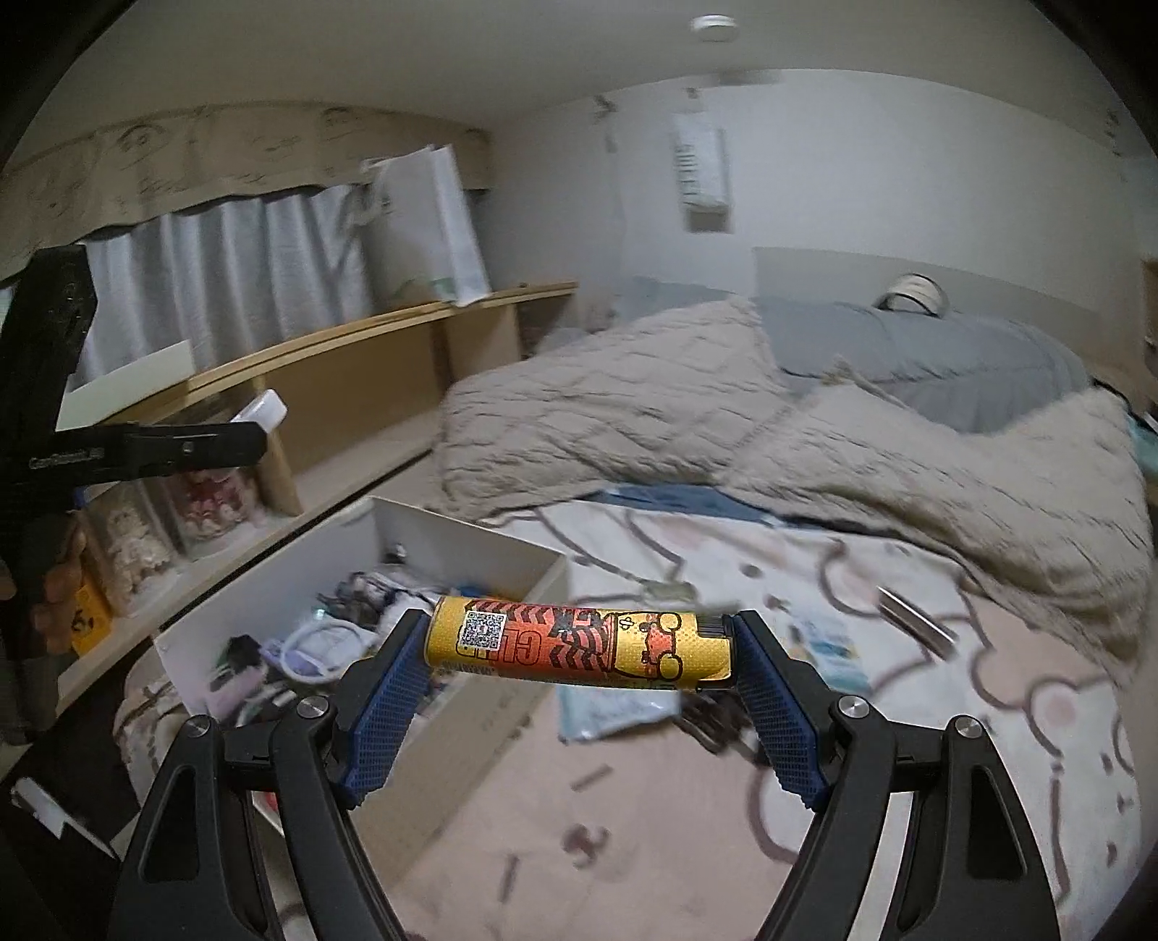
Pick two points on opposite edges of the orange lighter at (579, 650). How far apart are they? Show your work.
Real span ≈ 1.9 cm
Endpoints: (577, 685), (583, 608)
Span in pixels = √((583 − 577)² + (685 − 608)²) = 77 px
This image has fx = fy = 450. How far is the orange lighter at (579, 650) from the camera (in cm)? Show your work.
Distance = focal length × real span / span in pixels = 450 × 1.9 / 77 = 11.1 cm
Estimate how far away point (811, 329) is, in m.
0.79
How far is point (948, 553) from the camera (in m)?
0.38
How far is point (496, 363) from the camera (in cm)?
114.8
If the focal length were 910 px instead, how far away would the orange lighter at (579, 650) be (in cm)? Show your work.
Distance = focal length × real span / span in pixels = 910 × 1.9 / 77 = 22.5 cm
